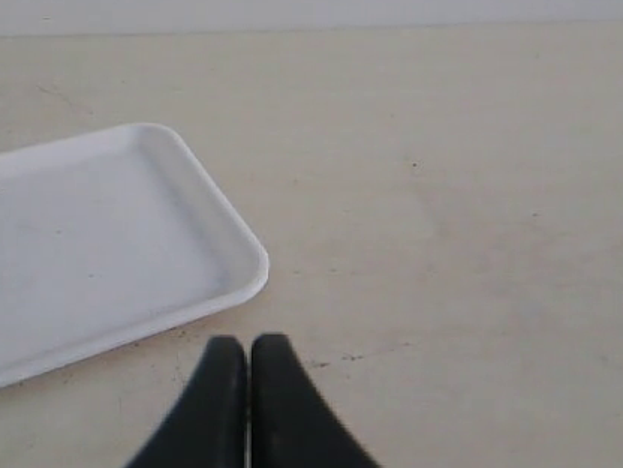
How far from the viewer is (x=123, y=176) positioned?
0.47 m

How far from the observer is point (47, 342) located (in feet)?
1.18

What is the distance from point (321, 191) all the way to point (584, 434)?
0.20 metres

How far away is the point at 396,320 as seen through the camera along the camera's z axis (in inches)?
14.93

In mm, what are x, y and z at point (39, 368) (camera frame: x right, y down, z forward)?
(-126, 62, 340)

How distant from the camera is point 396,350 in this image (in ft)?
1.20

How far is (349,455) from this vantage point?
0.08m

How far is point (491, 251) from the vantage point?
16.71 inches

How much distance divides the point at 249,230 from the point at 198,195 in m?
0.05

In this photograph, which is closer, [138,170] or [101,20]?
[138,170]

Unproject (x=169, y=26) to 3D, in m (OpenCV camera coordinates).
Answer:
(-0.126, -0.185, 0.642)

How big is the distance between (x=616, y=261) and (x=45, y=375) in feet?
1.00

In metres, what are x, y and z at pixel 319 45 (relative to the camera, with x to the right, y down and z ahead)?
(0.007, -0.164, 0.636)

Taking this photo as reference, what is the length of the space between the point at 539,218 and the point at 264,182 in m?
0.17

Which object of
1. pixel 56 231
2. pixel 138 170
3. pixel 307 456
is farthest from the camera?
pixel 138 170

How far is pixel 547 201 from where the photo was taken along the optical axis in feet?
1.52

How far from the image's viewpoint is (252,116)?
53.6cm

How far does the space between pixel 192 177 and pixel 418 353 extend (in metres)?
0.18

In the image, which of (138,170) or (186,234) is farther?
(138,170)

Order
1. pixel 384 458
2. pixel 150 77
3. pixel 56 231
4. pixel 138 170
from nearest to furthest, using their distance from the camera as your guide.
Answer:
pixel 384 458, pixel 56 231, pixel 138 170, pixel 150 77

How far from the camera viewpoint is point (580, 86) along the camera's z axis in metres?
0.58

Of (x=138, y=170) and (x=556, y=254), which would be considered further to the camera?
(x=138, y=170)
